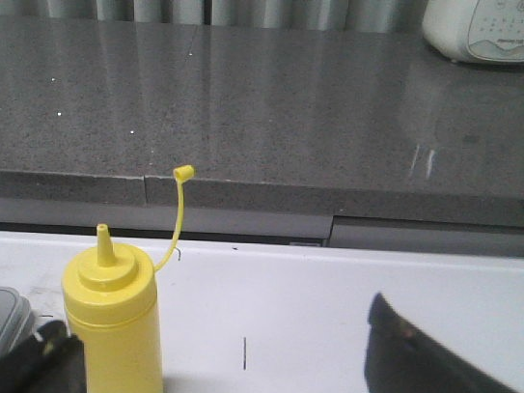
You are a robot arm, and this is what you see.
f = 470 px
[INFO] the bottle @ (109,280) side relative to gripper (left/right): left
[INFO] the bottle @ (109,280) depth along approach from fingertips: 6 in
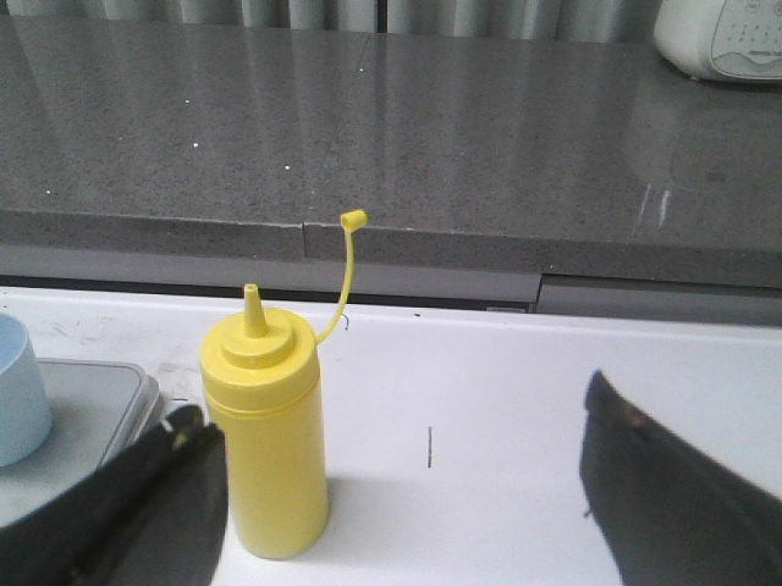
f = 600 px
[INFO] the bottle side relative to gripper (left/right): left
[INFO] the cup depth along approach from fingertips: 9 in
